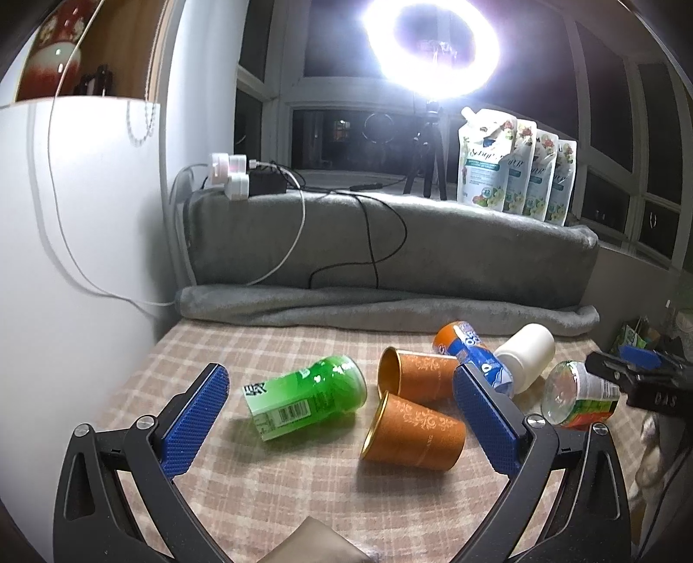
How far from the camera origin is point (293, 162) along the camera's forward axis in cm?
109.2

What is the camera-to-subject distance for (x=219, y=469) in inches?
7.57

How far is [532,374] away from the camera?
0.26m

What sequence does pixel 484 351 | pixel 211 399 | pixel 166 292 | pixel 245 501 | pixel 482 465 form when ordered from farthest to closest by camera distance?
pixel 166 292
pixel 484 351
pixel 482 465
pixel 245 501
pixel 211 399

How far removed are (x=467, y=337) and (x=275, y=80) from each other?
1156 millimetres

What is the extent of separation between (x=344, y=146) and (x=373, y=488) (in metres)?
1.18

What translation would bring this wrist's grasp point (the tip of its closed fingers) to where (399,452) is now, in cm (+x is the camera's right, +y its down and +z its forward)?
(4.9, 10.4, 6.1)

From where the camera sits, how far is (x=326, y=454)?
0.23 m

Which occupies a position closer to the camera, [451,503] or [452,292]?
[451,503]

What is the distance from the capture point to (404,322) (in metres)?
0.41

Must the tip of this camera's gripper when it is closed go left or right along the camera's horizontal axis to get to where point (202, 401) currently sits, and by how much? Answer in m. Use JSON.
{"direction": "left", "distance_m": 0.051}

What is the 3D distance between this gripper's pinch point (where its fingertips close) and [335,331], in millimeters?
287

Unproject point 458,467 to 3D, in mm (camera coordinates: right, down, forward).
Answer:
(118, 181, 205)

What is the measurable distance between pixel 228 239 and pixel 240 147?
0.72 meters

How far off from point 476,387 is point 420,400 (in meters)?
0.20

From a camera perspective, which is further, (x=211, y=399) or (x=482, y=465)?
(x=482, y=465)

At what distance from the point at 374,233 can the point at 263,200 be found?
17.9 centimetres

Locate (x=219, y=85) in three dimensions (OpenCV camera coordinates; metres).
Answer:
(-0.299, -0.499, 0.461)

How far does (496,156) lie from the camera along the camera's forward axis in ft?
1.40

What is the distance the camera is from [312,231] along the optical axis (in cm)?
40.4

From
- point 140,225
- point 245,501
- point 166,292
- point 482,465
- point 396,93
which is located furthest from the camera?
point 396,93

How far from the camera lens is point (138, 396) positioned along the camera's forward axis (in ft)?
0.82

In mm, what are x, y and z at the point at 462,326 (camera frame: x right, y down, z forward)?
(162, 51, 330)

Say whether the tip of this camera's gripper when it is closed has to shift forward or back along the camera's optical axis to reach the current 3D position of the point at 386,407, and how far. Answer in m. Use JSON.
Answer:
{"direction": "forward", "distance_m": 0.079}

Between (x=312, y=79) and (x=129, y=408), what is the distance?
1.22 meters

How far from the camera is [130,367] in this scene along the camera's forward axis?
1.062 feet

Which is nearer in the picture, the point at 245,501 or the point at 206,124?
the point at 245,501
